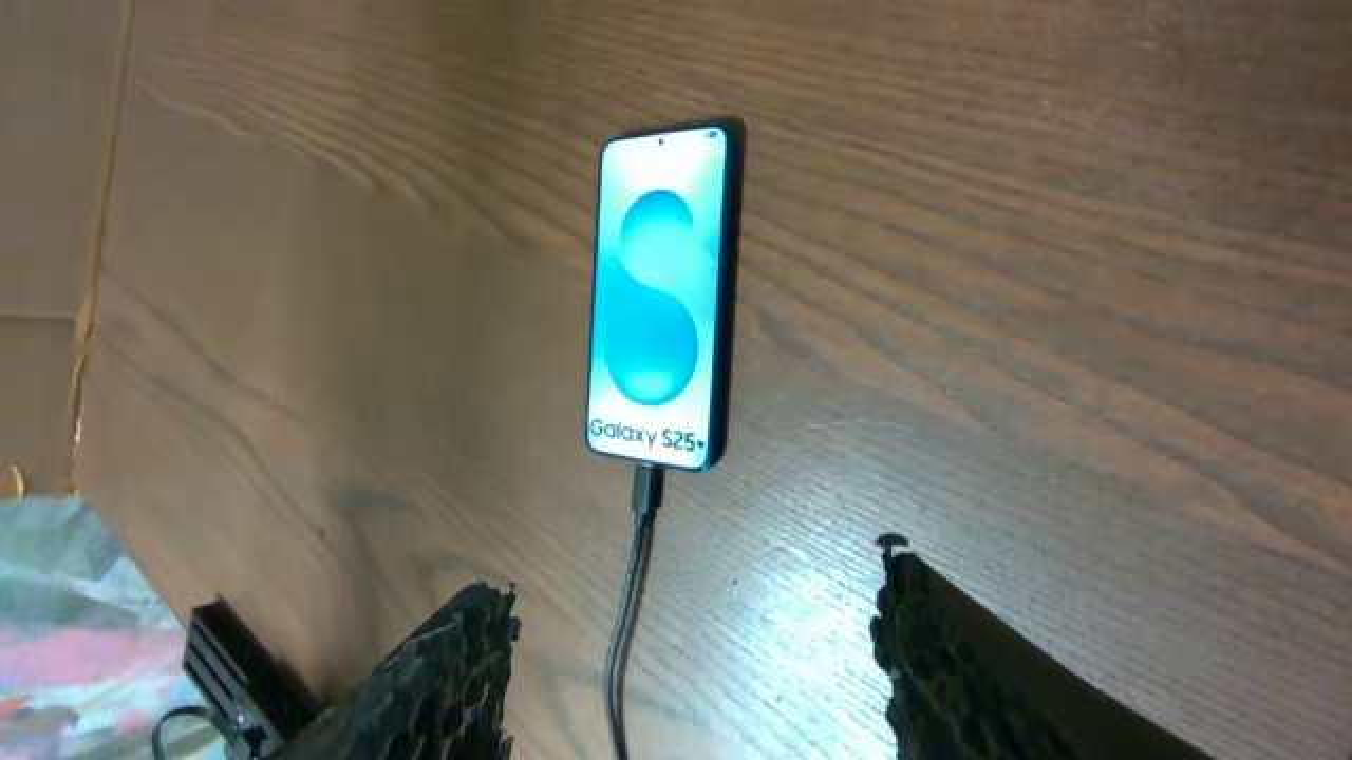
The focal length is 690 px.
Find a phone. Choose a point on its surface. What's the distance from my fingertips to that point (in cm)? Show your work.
Where the fingertips would meet: at (668, 628), depth ≈ 9.5 cm
Phone: at (668, 203), depth ≈ 32.0 cm
Forward = object depth - fingertip depth = 32.0 - 9.5 = 22.5 cm
Right of the fingertips ≈ 0.0 cm
Down from the fingertips ≈ -11.6 cm
Distance = sqrt(forward^2 + right^2 + down^2) = sqrt(22.5^2 + 0.0^2 + (-11.6)^2) = 25.3 cm
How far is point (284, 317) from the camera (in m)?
0.524
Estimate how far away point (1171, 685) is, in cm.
22.6
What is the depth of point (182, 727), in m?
0.526
